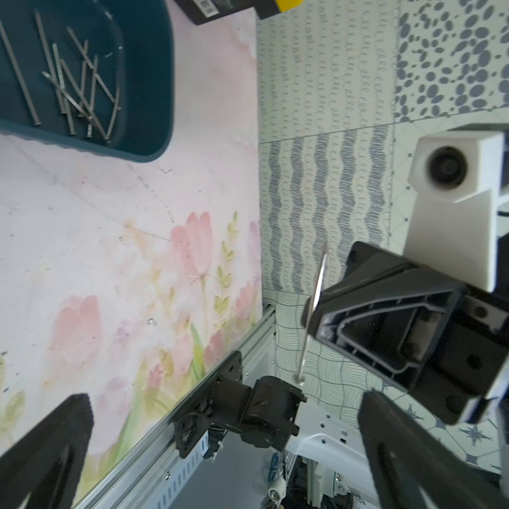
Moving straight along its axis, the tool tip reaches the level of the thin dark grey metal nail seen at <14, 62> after 19.7cm.
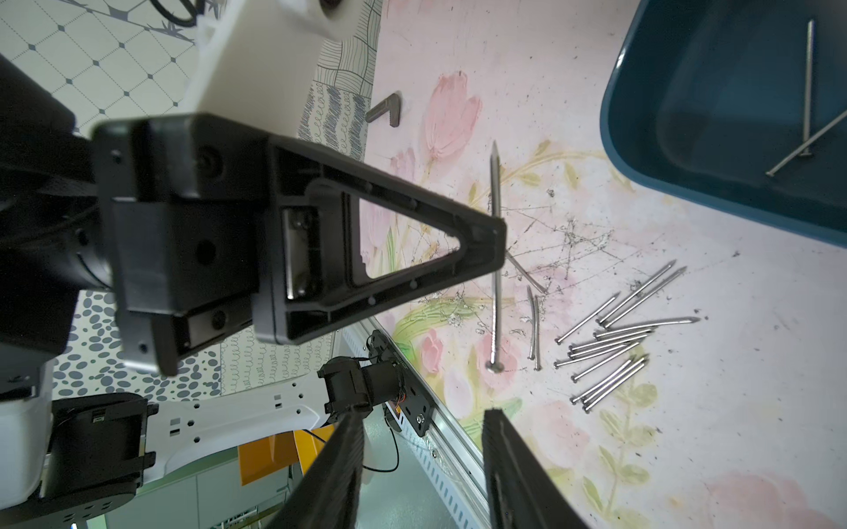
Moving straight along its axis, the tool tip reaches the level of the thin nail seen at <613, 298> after 15.4cm.
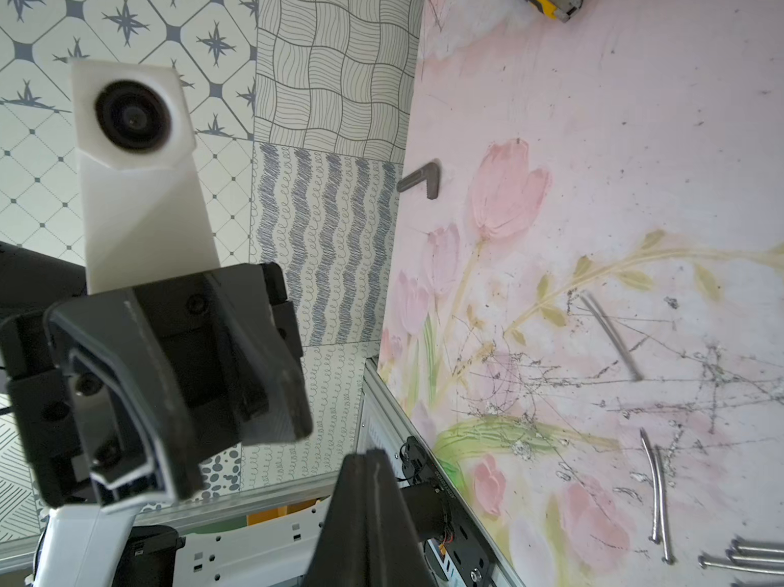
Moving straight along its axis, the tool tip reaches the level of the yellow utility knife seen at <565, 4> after 31.7cm.
